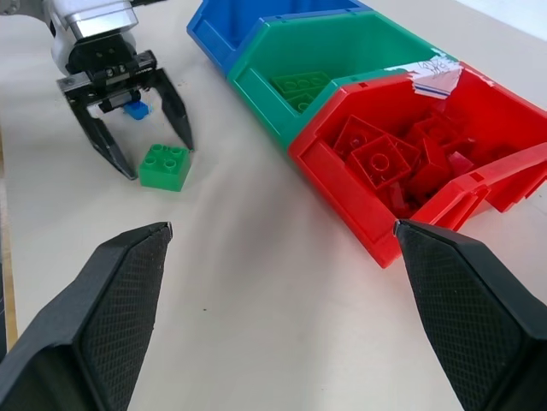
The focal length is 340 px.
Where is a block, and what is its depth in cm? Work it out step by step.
Location: (166, 165)
Edges: (141, 163), (188, 171)
Size in the image = sqrt((188 - 141)**2 + (171 - 163)**2) = 48 px
Real size ~ 3.6 cm
Distance from the camera = focal length * real size / size in the image = 340 * 3.6 / 48 = 25.5 cm
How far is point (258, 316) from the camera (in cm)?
21.0
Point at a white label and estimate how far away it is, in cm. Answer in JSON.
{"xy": [434, 70], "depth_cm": 28.6}
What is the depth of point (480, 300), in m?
0.07
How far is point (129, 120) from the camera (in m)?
0.32
